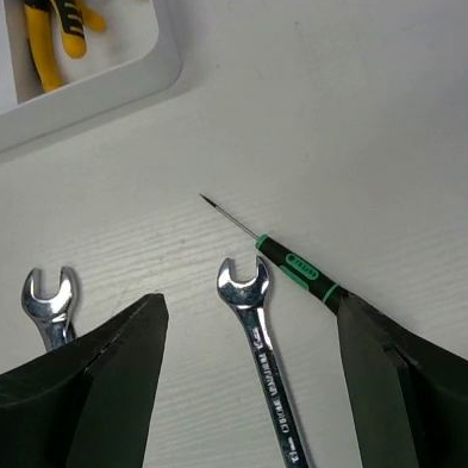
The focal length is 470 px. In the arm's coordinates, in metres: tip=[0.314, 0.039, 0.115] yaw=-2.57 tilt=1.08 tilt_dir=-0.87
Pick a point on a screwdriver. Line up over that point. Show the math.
Screwdriver: pixel (289, 267)
Going straight down, the gripper lands at: (302, 319)
Offset right in the picture ≈ -0.005 m
Offset up in the picture ≈ 0.028 m
Picture right, in the arm's axes = (cos(yaw), sin(yaw)) = (cos(-2.57), sin(-2.57)) = (-0.841, -0.541)
Picture up, in the arm's axes = (-sin(yaw), cos(yaw)) = (0.541, -0.841)
Move = offset right × picture right + offset up × picture up = -0.005 × (-0.841, -0.541) + 0.028 × (0.541, -0.841) = (0.019, -0.021) m
New position = tip + move = (0.314, 0.039) + (0.019, -0.021) = (0.333, 0.018) m
Length of the move = √(0.019² + (-0.021)²) = 0.028 m
Already lined up (within 0.02 m)? 0.028 ≥ 0.02, so no
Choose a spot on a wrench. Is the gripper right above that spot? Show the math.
Wrench: pixel (272, 397)
Going straight down, the gripper lands at: (302, 319)
Offset right in the picture ≈ -0.017 m
Offset up in the picture ≈ -0.040 m
Picture right, in the arm's axes = (cos(yaw), sin(yaw)) = (cos(-2.57), sin(-2.57)) = (-0.841, -0.541)
Picture up, in the arm's axes = (-sin(yaw), cos(yaw)) = (0.541, -0.841)
Move = offset right × picture right + offset up × picture up = -0.017 × (-0.841, -0.541) + (-0.040) × (0.541, -0.841) = (-0.007, 0.043) m
New position = tip + move = (0.314, 0.039) + (-0.007, 0.043) = (0.307, 0.082) m
Length of the move = √((-0.007)² + 0.043²) = 0.044 m
Lined up (within 0.02 m)? 0.044 ≥ 0.02, so no
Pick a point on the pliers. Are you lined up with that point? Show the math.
Pliers: pixel (42, 42)
Going straight down, the gripper lands at: (302, 319)
Offset right in the picture ≈ -0.171 m
Offset up in the picture ≈ 0.190 m
Picture right, in the arm's axes = (cos(yaw), sin(yaw)) = (cos(-2.57), sin(-2.57)) = (-0.841, -0.541)
Picture up, in the arm's axes = (-sin(yaw), cos(yaw)) = (0.541, -0.841)
Move = offset right × picture right + offset up × picture up = -0.171 × (-0.841, -0.541) + 0.190 × (0.541, -0.841) = (0.247, -0.067) m
New position = tip + move = (0.314, 0.039) + (0.247, -0.067) = (0.561, -0.028) m
Length of the move = √(0.247² + (-0.067)²) = 0.256 m
Lined up (within 0.02 m)? 0.256 ≥ 0.02, so no
